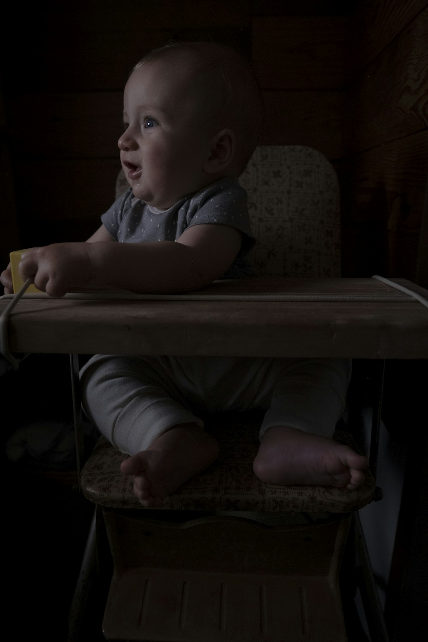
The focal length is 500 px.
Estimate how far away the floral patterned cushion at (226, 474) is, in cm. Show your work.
Opposite edges: (80, 472), (374, 481)
Real size ≈ 35.3 cm
Size in pixels = √((374 − 80)² + (481 − 472)²) = 294 px
Distance from the camera = focal length × real size / size in pixels = 500 × 35.3 / 294 = 60.0 cm
